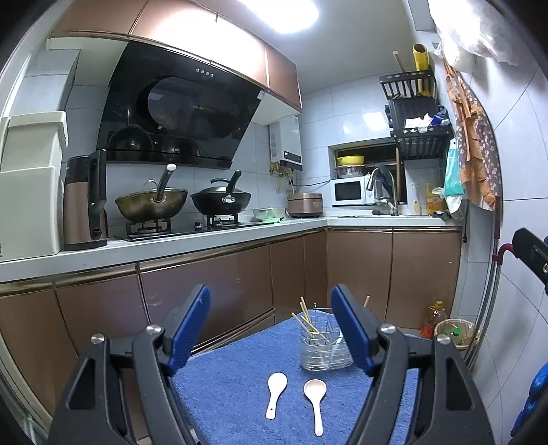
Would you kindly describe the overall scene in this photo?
This is a kitchen with brown cabinets, a long pale counter and light tiled walls. Two pans sit on the stove beneath a dark range hood, and there is a microwave near the sink. In the foreground, two black and blue gripper fingers frame a blue surface holding two light-coloured spoons and a wire basket.
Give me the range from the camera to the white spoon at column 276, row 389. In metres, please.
0.373 m
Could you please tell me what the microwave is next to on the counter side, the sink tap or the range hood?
The sink tap
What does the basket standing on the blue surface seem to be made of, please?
Metal wire
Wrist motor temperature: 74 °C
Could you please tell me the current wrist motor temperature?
The wrist motor temperature is 74 °C.
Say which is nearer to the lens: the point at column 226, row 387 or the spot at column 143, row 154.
the point at column 226, row 387
